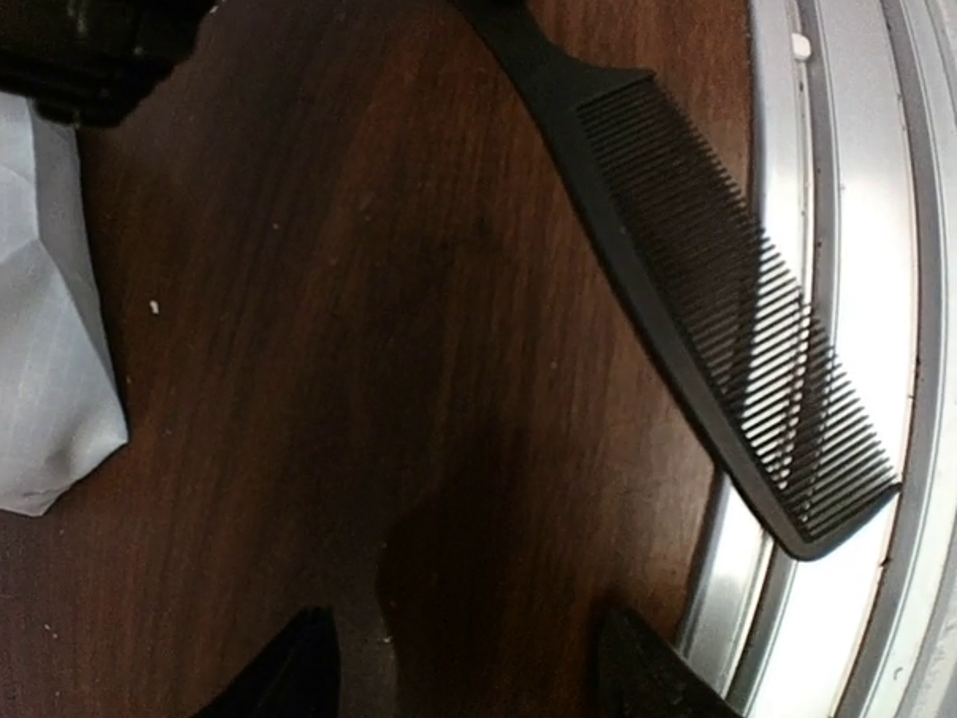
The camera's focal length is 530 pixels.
### Which way, right or left, would the slim black comb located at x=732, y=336 travel in the picture if someone kicked it straight at the white pouch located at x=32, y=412?
Left

### If a tracker's offset is estimated x minus true x (rightward positive), and it put the estimate on the white pouch when the truth was the slim black comb, is the offset negative or positive?
Negative

